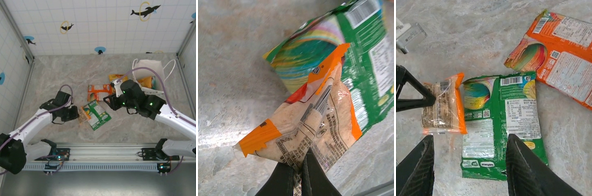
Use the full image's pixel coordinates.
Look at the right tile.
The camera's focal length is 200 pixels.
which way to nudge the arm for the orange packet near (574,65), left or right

Right.

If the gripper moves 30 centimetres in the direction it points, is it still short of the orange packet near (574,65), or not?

No.

